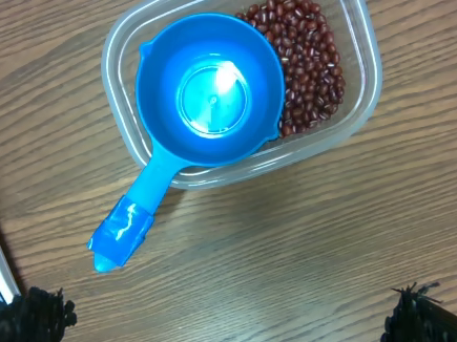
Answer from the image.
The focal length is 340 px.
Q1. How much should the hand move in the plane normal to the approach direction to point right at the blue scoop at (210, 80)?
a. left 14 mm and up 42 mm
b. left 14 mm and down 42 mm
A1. a

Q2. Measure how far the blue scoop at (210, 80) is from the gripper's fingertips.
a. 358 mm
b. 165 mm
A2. b

